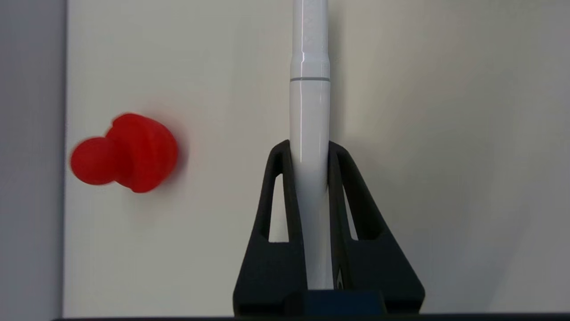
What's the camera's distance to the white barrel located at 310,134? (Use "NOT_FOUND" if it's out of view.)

11.7 centimeters

